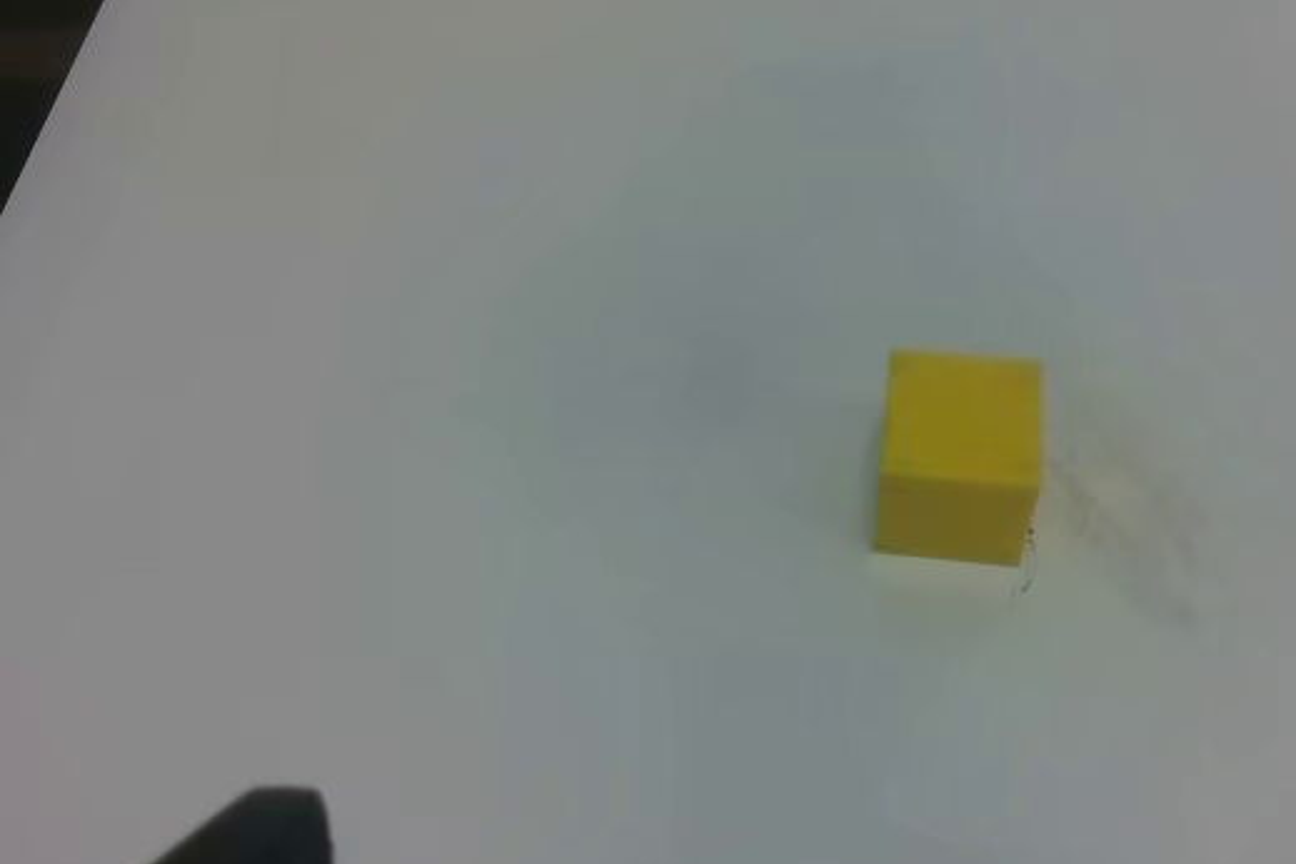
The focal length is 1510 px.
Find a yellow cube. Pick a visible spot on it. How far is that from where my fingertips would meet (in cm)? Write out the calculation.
Where the fingertips would meet: at (854, 835), depth ≈ 12.4 cm
Yellow cube: at (957, 450), depth ≈ 37.5 cm
Ahead = object depth - fingertip depth = 37.5 - 12.4 = 25.1 cm
Right of the fingertips ≈ 3.3 cm
Down from the fingertips ≈ -3.4 cm
Distance = √(ahead² + right² + down²) = √(25.1² + 3.3² + (-3.4)²) = 25.5 cm
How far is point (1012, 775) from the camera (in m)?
0.379
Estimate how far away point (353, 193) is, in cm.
48.0
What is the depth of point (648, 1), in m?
0.534
